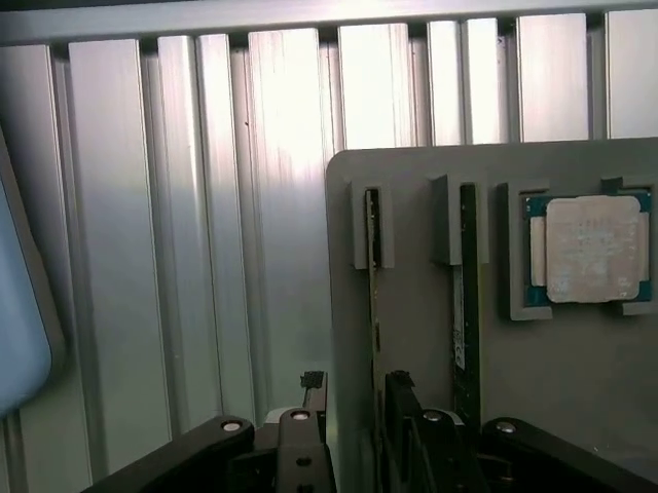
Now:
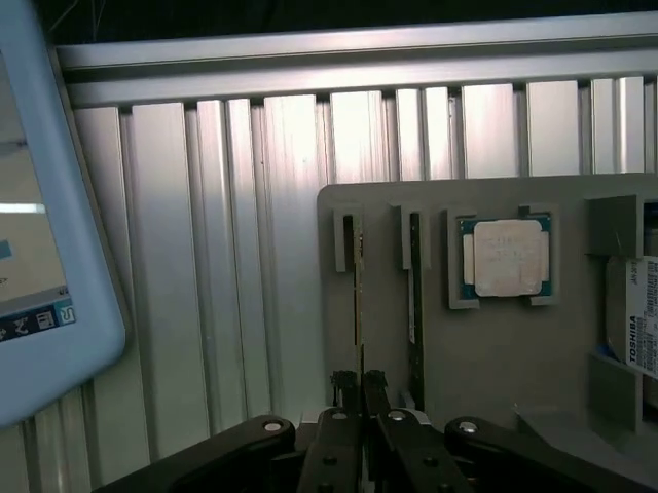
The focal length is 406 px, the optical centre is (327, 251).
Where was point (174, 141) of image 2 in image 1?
[126, 93]
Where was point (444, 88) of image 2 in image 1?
[493, 20]
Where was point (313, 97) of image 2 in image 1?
[314, 31]
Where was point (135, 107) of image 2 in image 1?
[72, 45]
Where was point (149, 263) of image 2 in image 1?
[92, 262]
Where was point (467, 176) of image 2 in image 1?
[526, 141]
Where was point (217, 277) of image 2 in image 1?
[186, 281]
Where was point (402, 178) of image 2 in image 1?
[439, 142]
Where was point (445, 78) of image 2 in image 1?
[496, 5]
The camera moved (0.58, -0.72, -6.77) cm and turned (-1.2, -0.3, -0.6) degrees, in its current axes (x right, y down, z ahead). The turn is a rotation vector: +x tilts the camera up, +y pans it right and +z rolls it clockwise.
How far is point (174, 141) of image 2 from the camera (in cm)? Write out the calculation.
In image 1: (126, 93)
Lens distortion: small
Without the rotation = (126, 93) rotated by (1.2, 0.3, 0.6) degrees = (129, 81)
Disparity in y = 81 - 141 = -60 px
Pixels from centre = 81 - 251 = -170 px
Depth = (focal length * move down - pixels from centre * move ahead) / disparity = (406 * (-0.72) - (-170) * (-6.77)) / (-60) = (-292.32 - 1150.9) / (-60) = -1443.22 / (-60) = 24.1 cm
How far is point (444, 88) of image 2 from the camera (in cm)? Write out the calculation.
In image 1: (493, 20)
Lens distortion: small
Without the rotation = (493, 20) rotated by (1.2, 0.3, 0.6) degrees = (500, 10)
Disparity in y = 10 - 88 = -78 px
Pixels from centre = 10 - 251 = -241 px
Depth = (focal length * move down - pixels from centre * move ahead) / disparity = (406 * (-0.72) - (-241) * (-6.77)) / (-78) = (-292.32 - 1631.57) / (-78) = -1923.89 / (-78) = 24.7 cm
